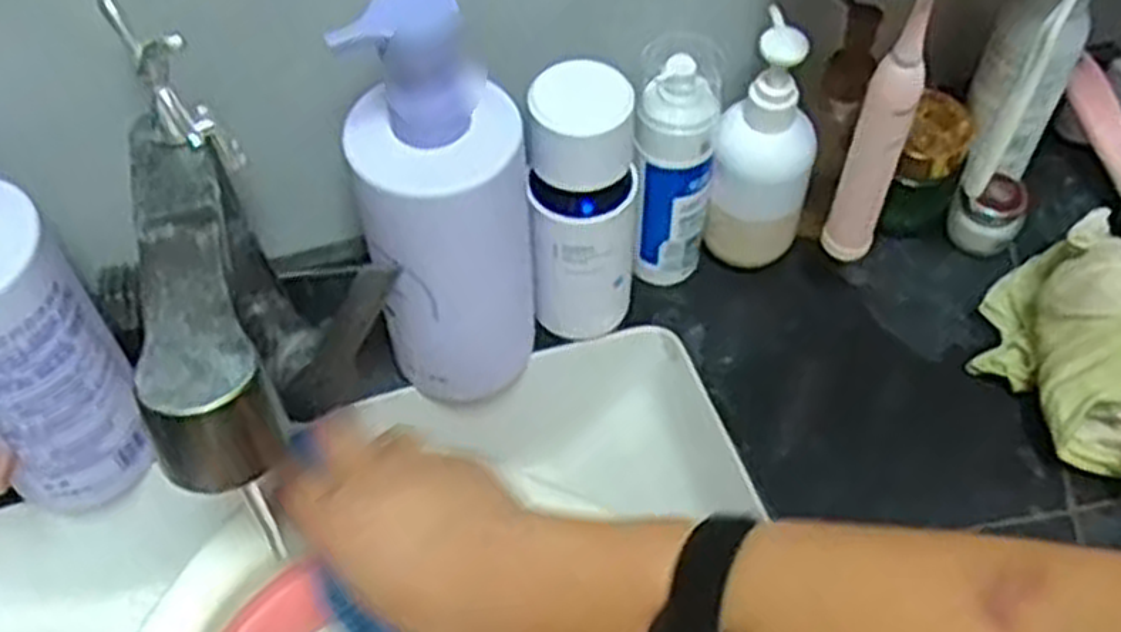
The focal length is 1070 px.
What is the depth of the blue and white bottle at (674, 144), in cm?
58.8
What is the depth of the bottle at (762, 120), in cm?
59.1
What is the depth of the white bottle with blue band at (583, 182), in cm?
56.1
